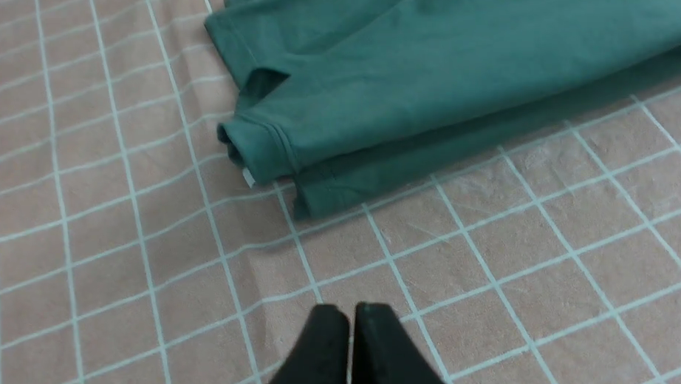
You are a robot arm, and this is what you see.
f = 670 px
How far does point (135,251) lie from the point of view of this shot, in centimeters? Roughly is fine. 43 centimeters
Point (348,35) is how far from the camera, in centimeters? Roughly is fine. 49 centimeters
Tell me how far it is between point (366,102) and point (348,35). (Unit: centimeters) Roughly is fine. 10 centimeters
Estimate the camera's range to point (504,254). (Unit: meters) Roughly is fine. 0.39 meters
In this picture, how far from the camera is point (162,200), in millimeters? 448 millimeters
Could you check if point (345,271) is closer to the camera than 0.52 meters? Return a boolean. true
